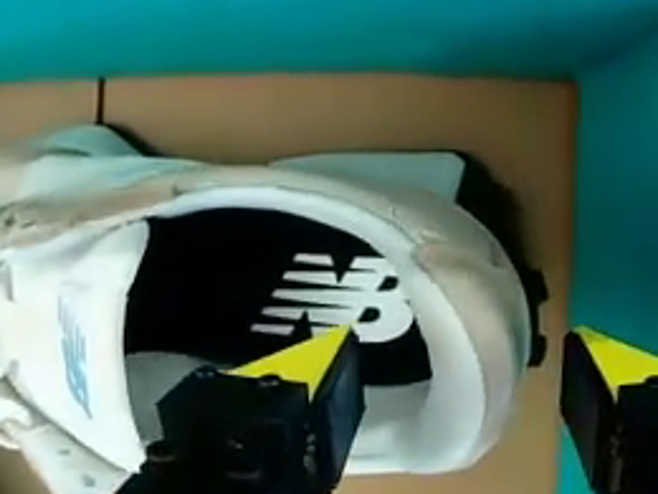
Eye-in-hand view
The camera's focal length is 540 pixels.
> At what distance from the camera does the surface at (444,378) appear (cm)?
About 10.3 centimetres.
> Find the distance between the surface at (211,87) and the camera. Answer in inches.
About 8.5 inches.
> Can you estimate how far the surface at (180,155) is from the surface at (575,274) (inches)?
About 6.8 inches.
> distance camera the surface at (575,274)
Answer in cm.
About 20.3 centimetres.
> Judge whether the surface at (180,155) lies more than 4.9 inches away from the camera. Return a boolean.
True
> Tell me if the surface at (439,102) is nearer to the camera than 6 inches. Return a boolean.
False
